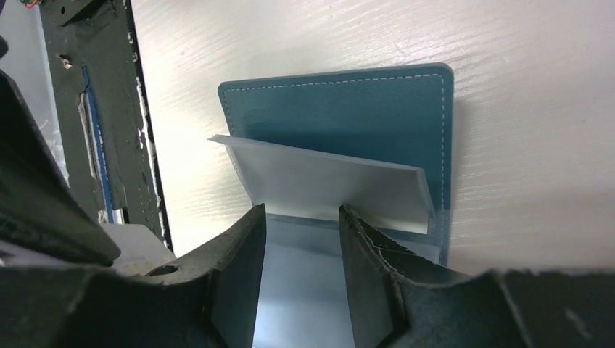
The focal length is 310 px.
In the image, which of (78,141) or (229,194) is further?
(78,141)

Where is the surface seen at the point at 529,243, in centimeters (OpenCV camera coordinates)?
(8.5, 2.6, 11.8)

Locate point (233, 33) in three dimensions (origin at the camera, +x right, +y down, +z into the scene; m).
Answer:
(-0.042, -0.082, 0.181)

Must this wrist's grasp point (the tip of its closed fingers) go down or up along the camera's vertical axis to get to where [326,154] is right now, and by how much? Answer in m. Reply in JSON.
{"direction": "up", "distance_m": 0.026}

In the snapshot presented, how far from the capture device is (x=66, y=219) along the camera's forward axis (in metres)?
0.10

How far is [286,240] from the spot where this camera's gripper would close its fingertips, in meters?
0.02

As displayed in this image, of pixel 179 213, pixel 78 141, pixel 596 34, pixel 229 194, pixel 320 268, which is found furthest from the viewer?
pixel 78 141

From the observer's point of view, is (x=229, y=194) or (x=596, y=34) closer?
(x=596, y=34)

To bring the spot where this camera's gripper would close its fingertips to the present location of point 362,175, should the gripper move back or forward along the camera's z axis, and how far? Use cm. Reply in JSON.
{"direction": "back", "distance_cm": 1.9}

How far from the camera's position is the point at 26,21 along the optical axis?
0.30 meters

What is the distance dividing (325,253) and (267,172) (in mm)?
49

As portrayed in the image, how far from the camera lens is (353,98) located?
0.12 m

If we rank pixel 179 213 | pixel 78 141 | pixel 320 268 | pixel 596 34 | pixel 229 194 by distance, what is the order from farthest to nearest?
pixel 78 141 → pixel 179 213 → pixel 229 194 → pixel 320 268 → pixel 596 34

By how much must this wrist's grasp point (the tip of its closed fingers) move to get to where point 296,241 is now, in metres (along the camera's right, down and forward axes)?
(-0.003, 0.017, 0.010)

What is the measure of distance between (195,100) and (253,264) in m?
0.13

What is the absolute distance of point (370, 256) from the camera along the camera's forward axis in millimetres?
85

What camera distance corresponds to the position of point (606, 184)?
10.7 centimetres

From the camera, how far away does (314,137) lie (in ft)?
0.45

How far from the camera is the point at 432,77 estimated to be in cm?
10.7

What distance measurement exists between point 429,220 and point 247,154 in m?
0.09

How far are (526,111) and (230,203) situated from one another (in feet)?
0.50

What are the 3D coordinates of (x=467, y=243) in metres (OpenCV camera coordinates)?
(0.067, 0.028, 0.129)

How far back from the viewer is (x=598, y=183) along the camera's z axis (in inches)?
4.24

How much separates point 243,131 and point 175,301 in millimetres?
113

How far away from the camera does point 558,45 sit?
0.362ft

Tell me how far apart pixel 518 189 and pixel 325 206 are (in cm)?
7.9

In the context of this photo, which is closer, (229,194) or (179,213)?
(229,194)
